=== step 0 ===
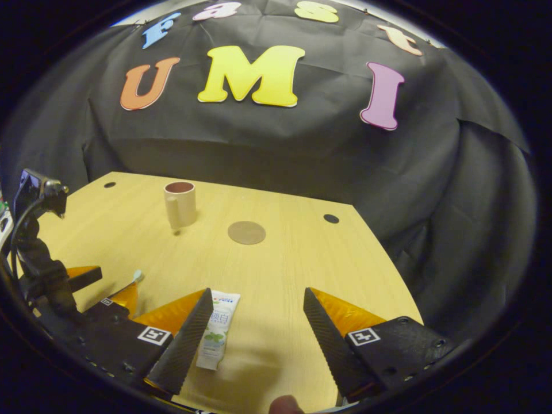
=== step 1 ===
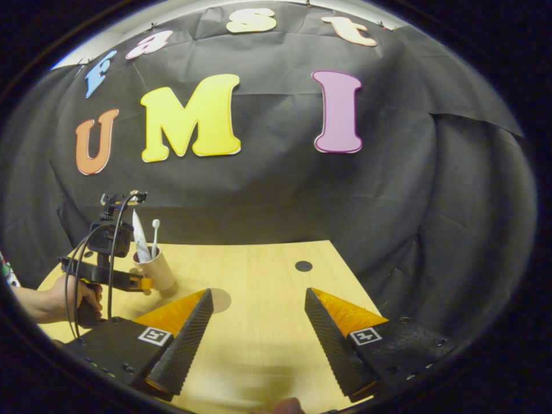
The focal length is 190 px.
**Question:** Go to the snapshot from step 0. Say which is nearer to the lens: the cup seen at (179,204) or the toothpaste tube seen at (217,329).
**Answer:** Should be the toothpaste tube.

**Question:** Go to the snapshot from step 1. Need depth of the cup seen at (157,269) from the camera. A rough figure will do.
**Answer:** I'd estimate 341 millimetres.

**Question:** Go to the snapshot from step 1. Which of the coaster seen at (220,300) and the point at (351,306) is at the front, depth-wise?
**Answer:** The nearer one is the point at (351,306).

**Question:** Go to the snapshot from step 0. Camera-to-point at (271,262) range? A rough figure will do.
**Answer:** It's about 375 millimetres away.

